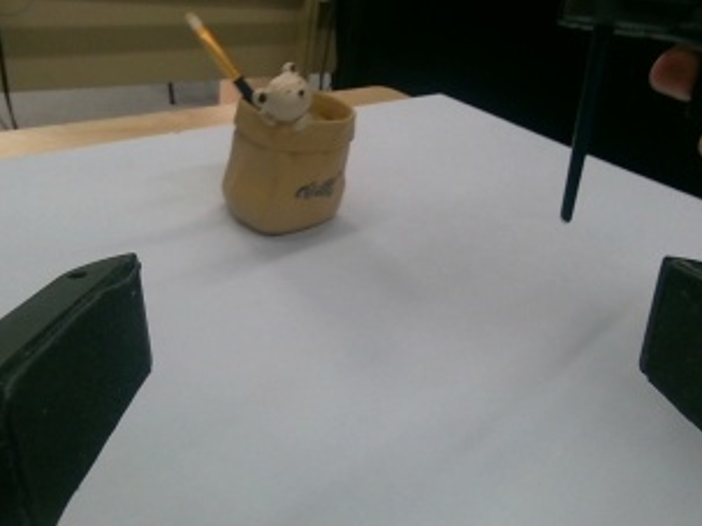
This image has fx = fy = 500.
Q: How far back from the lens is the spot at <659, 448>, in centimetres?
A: about 24.0 cm
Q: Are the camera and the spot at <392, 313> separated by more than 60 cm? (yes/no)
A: no
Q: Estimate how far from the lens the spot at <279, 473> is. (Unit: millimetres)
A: about 196 mm
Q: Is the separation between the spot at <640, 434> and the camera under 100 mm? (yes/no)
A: no
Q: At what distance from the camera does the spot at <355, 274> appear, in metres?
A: about 0.315 m
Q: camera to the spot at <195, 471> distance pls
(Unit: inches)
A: about 7.5 in
